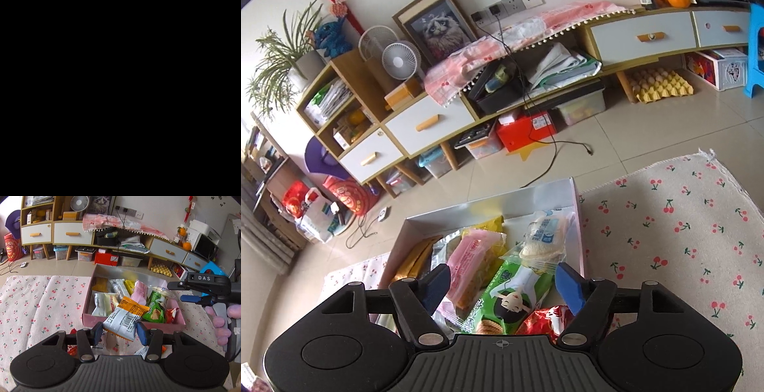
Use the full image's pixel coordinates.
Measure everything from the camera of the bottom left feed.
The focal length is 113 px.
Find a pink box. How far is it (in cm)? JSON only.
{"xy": [90, 321], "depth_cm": 20.7}
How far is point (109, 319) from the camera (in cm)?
14.5
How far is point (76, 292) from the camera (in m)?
0.283
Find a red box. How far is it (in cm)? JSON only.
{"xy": [105, 258], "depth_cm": 98.3}
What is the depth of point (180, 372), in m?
0.042
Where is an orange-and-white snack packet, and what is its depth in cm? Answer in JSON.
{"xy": [126, 318], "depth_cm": 14.6}
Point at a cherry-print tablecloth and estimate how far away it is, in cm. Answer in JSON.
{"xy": [37, 301], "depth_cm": 22.9}
